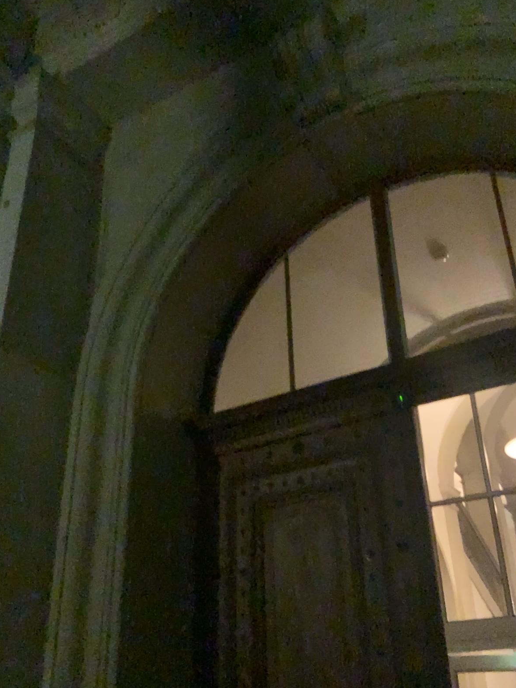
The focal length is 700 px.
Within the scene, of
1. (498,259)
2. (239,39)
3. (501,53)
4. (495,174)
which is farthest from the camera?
(498,259)

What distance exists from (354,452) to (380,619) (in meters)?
0.79

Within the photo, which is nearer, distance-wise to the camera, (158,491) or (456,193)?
(158,491)

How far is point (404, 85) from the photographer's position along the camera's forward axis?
346 centimetres

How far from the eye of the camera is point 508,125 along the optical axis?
3.28m

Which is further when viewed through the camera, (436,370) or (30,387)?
(30,387)

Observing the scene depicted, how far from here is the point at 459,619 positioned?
2873mm

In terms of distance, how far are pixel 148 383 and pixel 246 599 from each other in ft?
4.03

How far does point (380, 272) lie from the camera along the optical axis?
3789 mm

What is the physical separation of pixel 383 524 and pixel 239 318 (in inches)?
74.2

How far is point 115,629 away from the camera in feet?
10.2

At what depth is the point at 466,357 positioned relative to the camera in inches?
127

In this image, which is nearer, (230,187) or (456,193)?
(230,187)

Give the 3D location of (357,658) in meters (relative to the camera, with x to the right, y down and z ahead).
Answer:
(0.44, 1.39, 3.07)

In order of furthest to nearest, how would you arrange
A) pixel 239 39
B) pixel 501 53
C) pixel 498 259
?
pixel 498 259
pixel 239 39
pixel 501 53

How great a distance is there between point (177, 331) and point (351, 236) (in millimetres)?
1421

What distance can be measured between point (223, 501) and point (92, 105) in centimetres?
254

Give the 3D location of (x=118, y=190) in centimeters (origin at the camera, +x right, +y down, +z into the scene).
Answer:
(-85, -94, 434)

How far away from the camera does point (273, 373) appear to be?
4848 mm

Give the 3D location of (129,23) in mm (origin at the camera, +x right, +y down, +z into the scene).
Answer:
(-749, -1858, 4125)

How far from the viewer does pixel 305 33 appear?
374 cm

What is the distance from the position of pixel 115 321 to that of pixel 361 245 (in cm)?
176

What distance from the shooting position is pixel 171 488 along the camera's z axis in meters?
3.76
